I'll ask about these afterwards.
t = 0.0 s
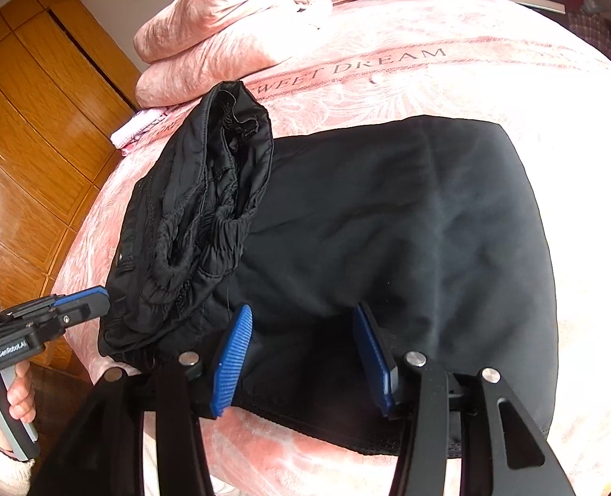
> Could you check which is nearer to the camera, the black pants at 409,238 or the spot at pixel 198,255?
the black pants at 409,238
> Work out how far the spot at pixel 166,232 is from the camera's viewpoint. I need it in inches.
5.5 inches
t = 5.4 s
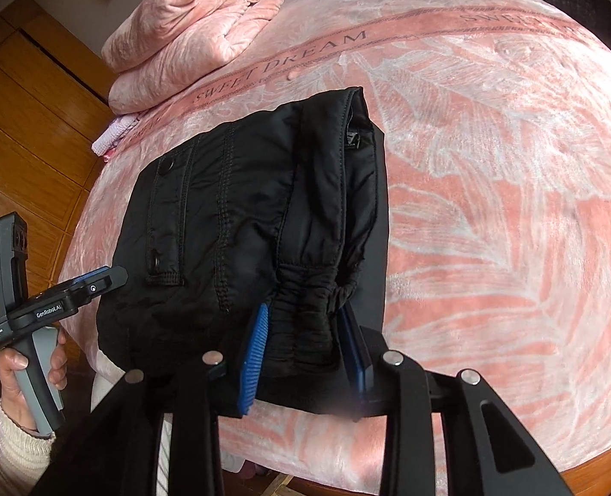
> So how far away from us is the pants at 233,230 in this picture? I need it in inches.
5.8 inches
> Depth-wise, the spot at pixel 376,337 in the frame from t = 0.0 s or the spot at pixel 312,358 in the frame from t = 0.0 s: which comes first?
the spot at pixel 376,337 in the frame from t = 0.0 s
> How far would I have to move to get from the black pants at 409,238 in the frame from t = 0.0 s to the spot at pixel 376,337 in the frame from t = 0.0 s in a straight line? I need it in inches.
2.2 inches
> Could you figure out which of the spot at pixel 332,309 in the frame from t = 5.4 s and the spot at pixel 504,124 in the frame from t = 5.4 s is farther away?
the spot at pixel 504,124 in the frame from t = 5.4 s
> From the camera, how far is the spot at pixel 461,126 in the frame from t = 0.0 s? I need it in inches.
5.8 inches
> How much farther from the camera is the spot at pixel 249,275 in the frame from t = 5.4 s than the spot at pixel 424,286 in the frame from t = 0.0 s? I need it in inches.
1.1 inches
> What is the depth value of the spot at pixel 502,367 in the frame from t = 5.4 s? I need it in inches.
4.3 inches
